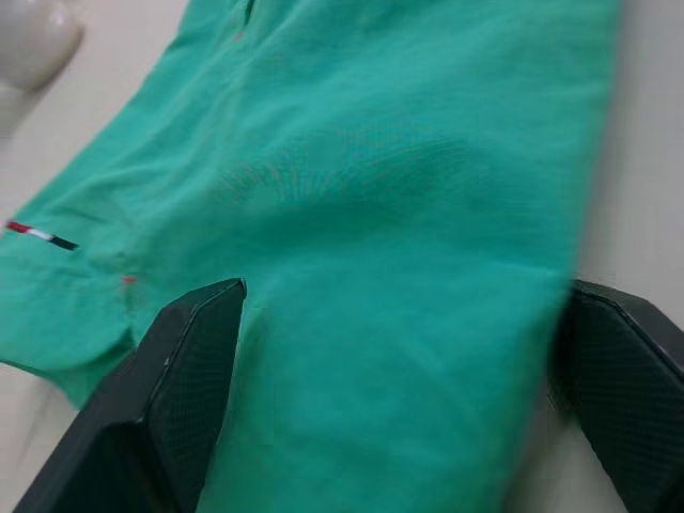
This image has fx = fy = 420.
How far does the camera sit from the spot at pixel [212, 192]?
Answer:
12.5 centimetres
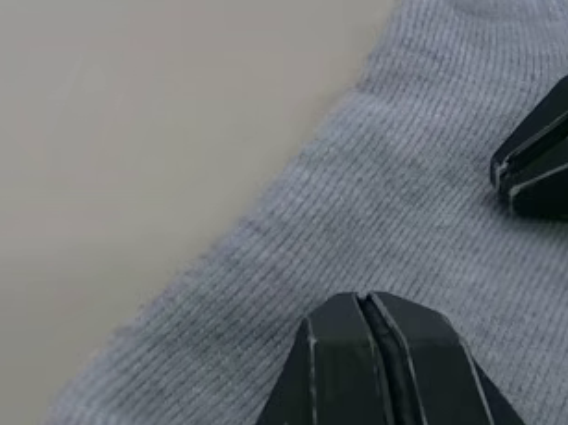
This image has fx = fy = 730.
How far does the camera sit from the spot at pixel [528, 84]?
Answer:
13.6 centimetres
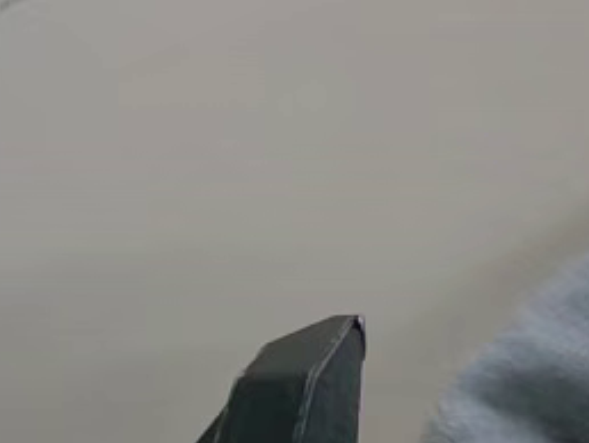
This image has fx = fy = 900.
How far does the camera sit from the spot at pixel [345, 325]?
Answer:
8.8 centimetres
